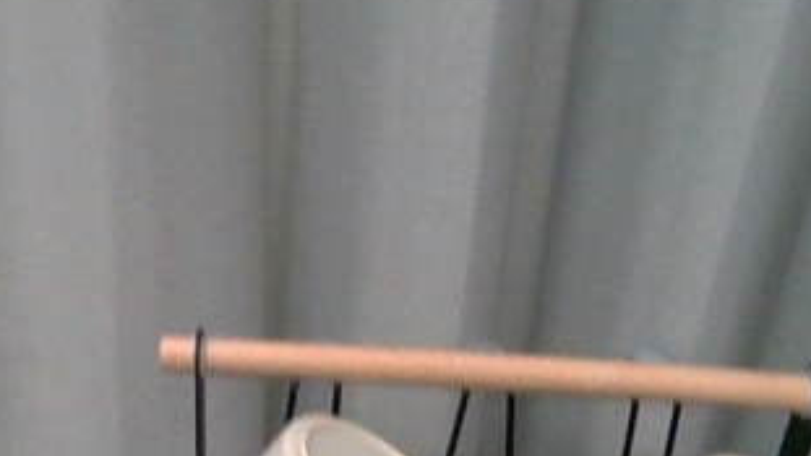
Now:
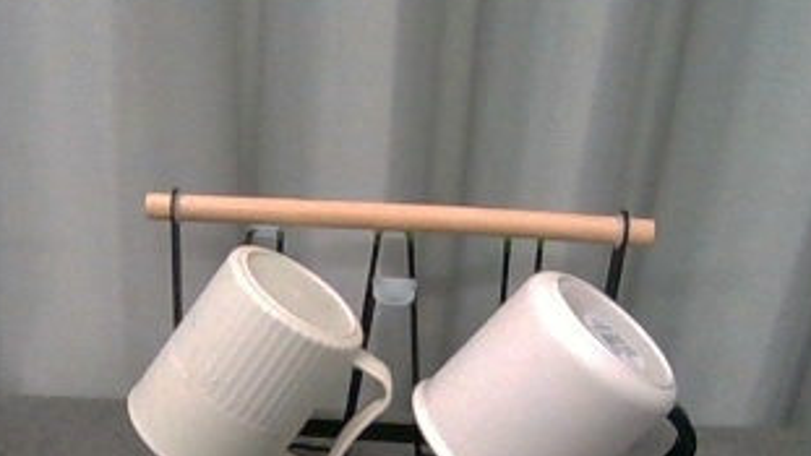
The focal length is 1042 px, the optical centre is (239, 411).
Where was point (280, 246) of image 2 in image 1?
[337, 401]
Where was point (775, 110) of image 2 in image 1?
out of view
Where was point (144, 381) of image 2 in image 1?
out of view
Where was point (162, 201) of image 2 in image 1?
[184, 349]
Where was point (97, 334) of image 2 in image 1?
out of view
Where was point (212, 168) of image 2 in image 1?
[236, 268]
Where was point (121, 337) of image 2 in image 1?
out of view
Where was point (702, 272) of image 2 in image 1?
out of view
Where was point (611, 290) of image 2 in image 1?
out of view
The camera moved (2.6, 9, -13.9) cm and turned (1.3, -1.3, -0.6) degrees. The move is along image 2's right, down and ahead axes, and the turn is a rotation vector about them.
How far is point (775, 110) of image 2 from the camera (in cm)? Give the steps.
Same point in image 1: out of view, so can't triangulate
Depth ≈ 58.8 cm
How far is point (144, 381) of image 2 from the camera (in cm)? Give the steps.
Same point in image 1: out of view, so can't triangulate
Depth ≈ 52.0 cm
